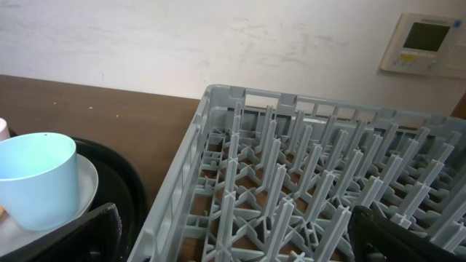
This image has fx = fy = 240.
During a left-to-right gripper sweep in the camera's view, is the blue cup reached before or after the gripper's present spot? Before
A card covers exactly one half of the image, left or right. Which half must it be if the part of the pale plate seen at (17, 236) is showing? Right
